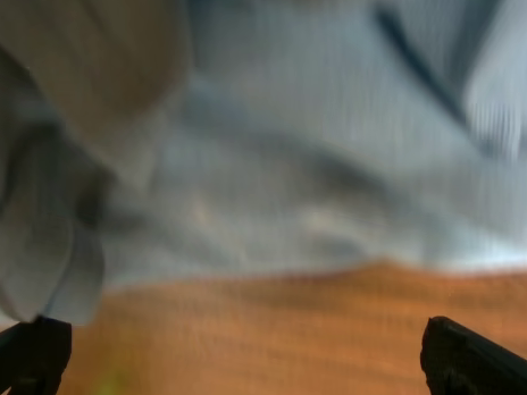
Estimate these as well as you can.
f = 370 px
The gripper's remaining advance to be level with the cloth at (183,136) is 2.4 centimeters.
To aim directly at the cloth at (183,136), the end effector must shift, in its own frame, up.
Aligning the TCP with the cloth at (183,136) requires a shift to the left.
